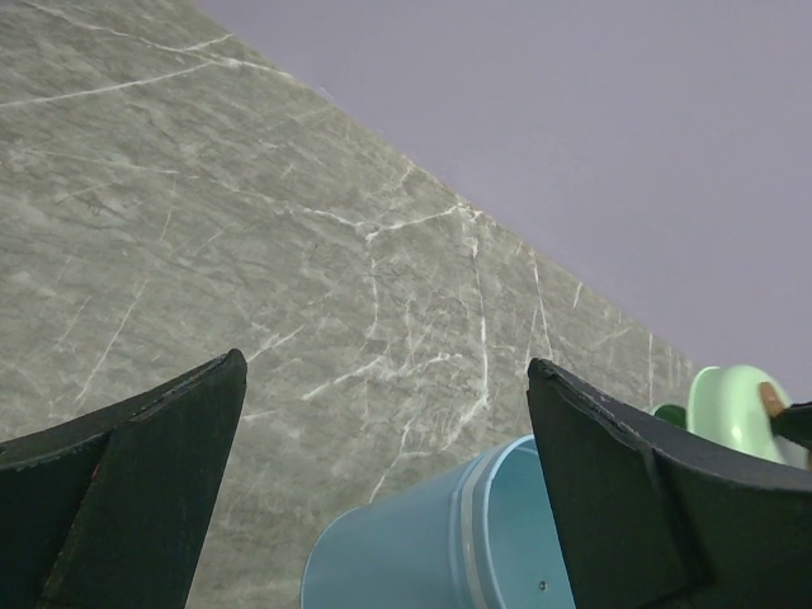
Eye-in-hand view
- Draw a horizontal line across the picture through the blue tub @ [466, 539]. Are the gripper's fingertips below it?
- No.
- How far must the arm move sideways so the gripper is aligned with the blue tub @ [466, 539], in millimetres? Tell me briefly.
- 30 mm right, approximately.
